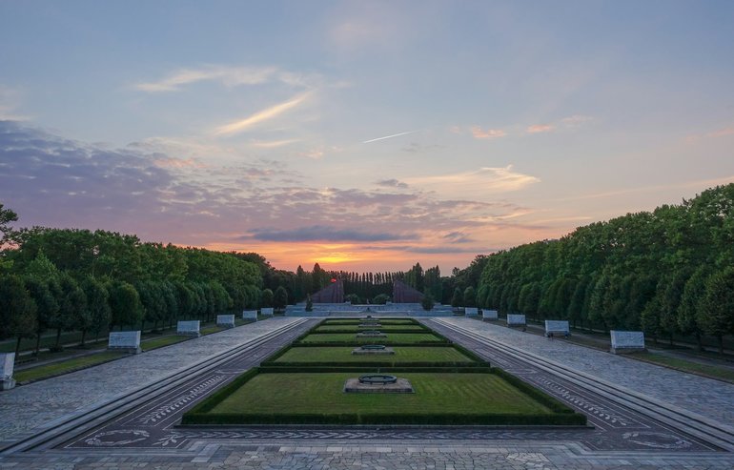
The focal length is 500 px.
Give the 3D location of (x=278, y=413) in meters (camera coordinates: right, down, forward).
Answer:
(-2.91, 5.89, 16.53)

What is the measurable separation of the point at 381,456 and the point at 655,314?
3062 centimetres

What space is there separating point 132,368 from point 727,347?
41531mm

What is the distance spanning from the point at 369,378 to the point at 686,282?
955 inches

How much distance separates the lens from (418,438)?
1512cm

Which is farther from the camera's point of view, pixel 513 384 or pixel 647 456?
pixel 513 384

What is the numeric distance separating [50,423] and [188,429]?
15.1 feet

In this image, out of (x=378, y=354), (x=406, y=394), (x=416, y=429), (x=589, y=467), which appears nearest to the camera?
(x=589, y=467)

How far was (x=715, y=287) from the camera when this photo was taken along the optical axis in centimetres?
2948

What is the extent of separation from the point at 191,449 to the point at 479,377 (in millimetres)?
15435

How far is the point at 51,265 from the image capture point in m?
44.7

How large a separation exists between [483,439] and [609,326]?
33337mm

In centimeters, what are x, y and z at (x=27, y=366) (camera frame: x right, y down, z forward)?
(-1934, 749, 2847)

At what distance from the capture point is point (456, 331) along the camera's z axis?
53969 mm

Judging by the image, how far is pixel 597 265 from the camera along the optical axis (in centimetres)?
5456

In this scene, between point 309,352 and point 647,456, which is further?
point 309,352

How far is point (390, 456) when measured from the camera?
44.1 feet

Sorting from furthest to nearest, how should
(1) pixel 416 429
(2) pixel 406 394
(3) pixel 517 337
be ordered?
(3) pixel 517 337 → (2) pixel 406 394 → (1) pixel 416 429

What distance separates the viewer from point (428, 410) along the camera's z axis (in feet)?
58.7

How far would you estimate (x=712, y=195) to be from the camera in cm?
3825

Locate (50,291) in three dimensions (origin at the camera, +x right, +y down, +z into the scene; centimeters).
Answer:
(-2118, 377, 3353)

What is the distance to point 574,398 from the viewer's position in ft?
67.8

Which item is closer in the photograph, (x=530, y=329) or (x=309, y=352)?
(x=309, y=352)
